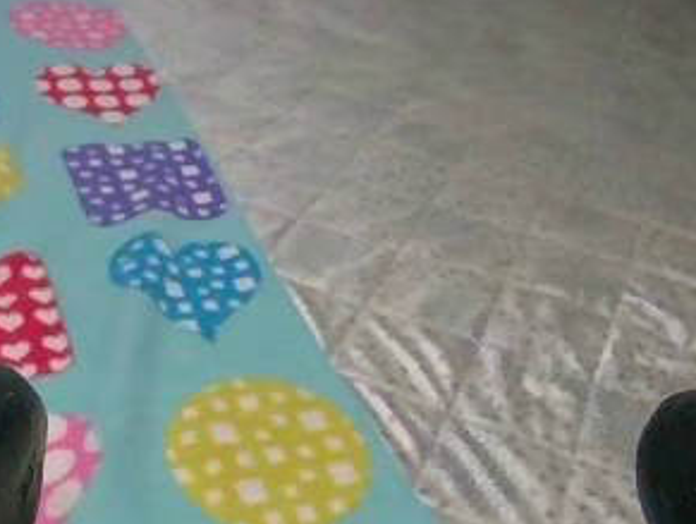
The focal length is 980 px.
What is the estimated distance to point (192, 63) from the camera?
1.111 m

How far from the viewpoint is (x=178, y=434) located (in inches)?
24.32

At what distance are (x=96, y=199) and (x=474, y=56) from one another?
655 mm

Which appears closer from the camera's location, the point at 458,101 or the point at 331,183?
the point at 331,183

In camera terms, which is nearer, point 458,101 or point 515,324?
point 515,324

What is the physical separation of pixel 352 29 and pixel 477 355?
2.163 ft

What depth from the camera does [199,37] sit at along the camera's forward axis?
1.175 metres

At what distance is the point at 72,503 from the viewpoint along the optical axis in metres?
0.548

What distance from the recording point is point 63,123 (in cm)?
92.2

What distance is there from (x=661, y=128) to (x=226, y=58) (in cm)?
54.3

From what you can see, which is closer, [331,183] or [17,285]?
[17,285]

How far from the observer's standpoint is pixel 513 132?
1.139 meters

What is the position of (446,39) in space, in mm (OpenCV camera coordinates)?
(130, -296, 1344)

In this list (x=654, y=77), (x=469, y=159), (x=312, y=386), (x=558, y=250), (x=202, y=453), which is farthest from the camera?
(x=654, y=77)

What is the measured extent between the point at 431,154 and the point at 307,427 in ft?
1.541

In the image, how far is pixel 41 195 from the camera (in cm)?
81.3

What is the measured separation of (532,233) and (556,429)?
0.276m

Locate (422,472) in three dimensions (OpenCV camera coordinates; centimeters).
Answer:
(5.0, 14.2, 64.9)

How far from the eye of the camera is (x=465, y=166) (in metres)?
1.038

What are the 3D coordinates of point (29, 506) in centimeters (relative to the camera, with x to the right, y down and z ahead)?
(-3.3, 2.5, 9.6)

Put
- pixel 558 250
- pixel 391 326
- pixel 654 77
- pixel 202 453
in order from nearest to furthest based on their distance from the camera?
1. pixel 202 453
2. pixel 391 326
3. pixel 558 250
4. pixel 654 77

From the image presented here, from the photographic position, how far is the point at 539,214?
985mm

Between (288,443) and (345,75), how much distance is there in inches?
25.02
